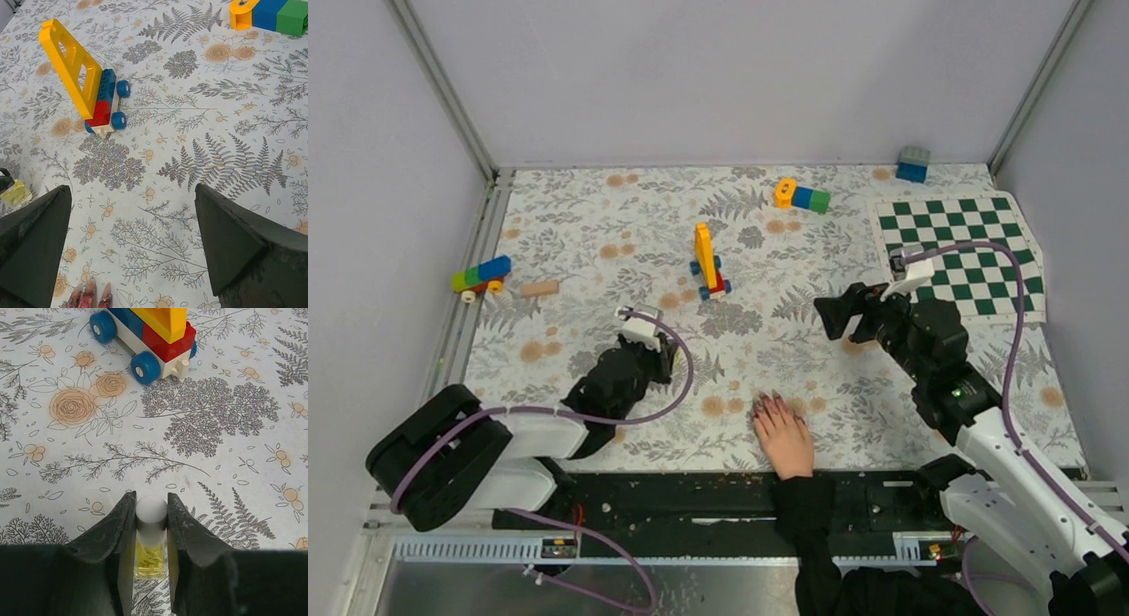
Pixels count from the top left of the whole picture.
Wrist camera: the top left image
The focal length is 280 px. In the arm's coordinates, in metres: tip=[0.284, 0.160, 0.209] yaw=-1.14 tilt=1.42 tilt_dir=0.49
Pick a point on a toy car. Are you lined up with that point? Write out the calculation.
Toy car: at (106, 105)
Where the gripper would land, going straight down: (197, 257)
Offset right in the image: about -0.101 m
Offset up in the image: about 0.213 m
Image right, in the arm's axes = (cos(yaw), sin(yaw)) = (cos(-1.14), sin(-1.14)) = (0.418, -0.909)
Image up, in the arm's axes = (-sin(yaw), cos(yaw)) = (0.909, 0.418)
Move = offset right * image right + offset up * image up = -0.101 * (0.418, -0.909) + 0.213 * (0.909, 0.418) = (0.151, 0.181) m
Target = tip + move = (0.284, 0.160) + (0.151, 0.181) = (0.435, 0.341) m
Length of the move = sqrt(0.151^2 + 0.181^2) = 0.236 m
Lined up (within 0.02 m)? 0.236 >= 0.02, so no
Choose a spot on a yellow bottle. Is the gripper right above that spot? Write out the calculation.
Yellow bottle: at (17, 192)
Where the gripper would land, going straight down: (197, 257)
Offset right in the image: about -0.244 m
Offset up in the image: about 0.100 m
Image right, in the arm's axes = (cos(yaw), sin(yaw)) = (cos(-1.14), sin(-1.14)) = (0.418, -0.909)
Image up, in the arm's axes = (-sin(yaw), cos(yaw)) = (0.909, 0.418)
Move = offset right * image right + offset up * image up = -0.244 * (0.418, -0.909) + 0.100 * (0.909, 0.418) = (-0.011, 0.264) m
Target = tip + move = (0.284, 0.160) + (-0.011, 0.264) = (0.273, 0.424) m
Length of the move = sqrt((-0.011)^2 + 0.264^2) = 0.264 m
Lined up (within 0.02 m)? 0.264 >= 0.02, so no
